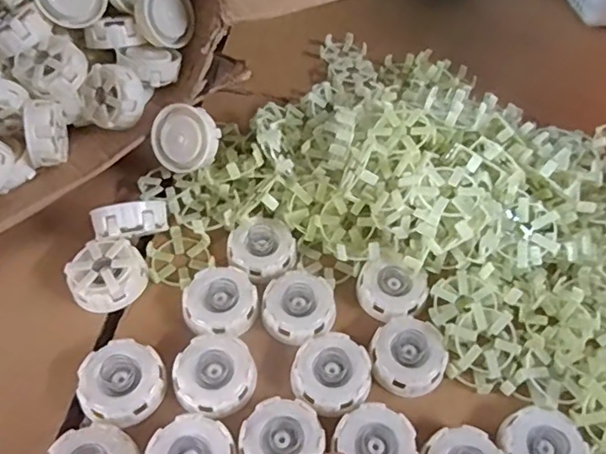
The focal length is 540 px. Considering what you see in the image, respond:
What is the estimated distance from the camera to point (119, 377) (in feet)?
1.320

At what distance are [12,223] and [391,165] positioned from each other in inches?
13.39

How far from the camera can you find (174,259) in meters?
0.486

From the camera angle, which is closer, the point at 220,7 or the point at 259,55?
the point at 220,7

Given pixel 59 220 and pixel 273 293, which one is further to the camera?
pixel 59 220

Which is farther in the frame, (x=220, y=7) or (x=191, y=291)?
(x=220, y=7)

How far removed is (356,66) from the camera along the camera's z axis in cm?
65.2

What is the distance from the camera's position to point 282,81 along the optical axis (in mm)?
667

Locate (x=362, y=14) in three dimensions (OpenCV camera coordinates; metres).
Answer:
(0.081, -0.290, 0.728)

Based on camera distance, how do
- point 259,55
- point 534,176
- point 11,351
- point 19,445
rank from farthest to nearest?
point 259,55, point 534,176, point 11,351, point 19,445

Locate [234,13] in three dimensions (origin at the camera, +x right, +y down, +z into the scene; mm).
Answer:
(-67, -211, 531)

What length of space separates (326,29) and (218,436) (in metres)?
0.524

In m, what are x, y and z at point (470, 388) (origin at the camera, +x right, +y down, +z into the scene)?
(0.134, 0.128, 0.422)

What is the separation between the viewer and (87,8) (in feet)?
1.702

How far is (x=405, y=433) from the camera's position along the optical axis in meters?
0.381

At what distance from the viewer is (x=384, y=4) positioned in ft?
2.450

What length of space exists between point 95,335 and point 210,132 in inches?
8.00

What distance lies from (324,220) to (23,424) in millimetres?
277

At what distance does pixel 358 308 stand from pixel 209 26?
311 millimetres

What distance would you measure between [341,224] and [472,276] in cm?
12.2

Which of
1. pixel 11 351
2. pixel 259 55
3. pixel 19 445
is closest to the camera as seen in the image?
pixel 19 445

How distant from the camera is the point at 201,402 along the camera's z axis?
395 mm

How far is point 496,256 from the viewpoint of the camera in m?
0.475
